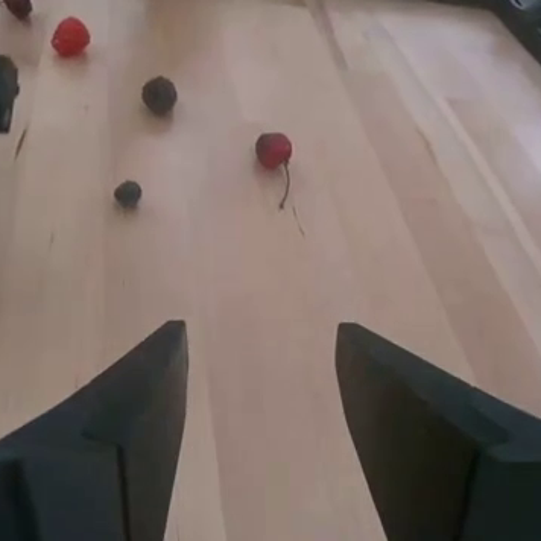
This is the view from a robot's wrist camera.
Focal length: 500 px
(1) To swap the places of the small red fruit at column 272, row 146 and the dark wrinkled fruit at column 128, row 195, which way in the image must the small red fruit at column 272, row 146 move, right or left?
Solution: Left
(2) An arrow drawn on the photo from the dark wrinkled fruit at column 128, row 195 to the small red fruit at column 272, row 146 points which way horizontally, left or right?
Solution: Right
